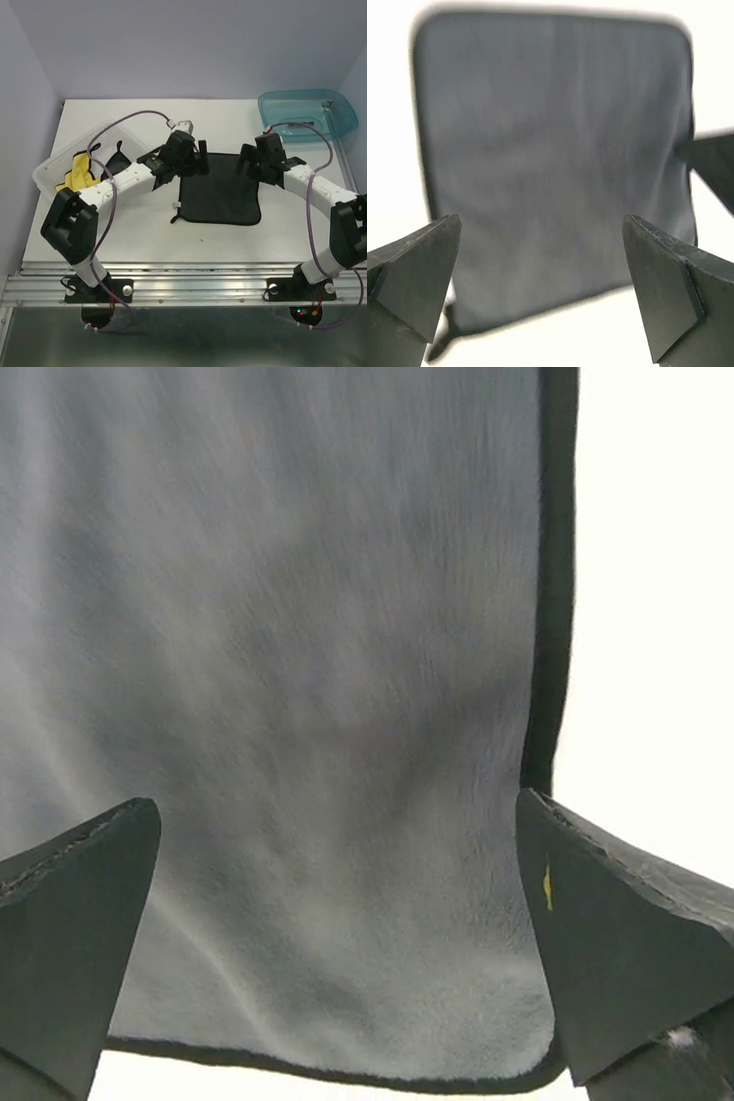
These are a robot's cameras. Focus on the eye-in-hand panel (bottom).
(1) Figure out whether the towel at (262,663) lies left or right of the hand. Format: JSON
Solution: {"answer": "left"}
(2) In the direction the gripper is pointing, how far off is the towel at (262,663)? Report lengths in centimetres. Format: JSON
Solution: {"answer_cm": 5.8}
